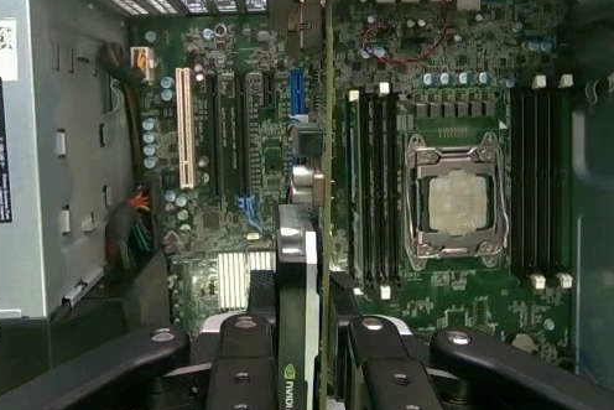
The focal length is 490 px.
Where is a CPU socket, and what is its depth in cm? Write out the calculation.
Position in the image: (456, 213)
Edge pixels: (453, 146), (457, 256)
Size in the image = sqrt((457 - 453)^2 + (256 - 146)^2) = 110 px
Actual size: about 8.2 cm
Distance from the camera = focal length * actual size / size in the image = 490 * 8.2 / 110 = 36.5 cm
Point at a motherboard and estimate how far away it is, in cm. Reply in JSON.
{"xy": [449, 177], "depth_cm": 35.9}
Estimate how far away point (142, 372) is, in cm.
8.8
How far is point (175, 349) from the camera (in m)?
0.093
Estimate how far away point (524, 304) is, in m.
0.371
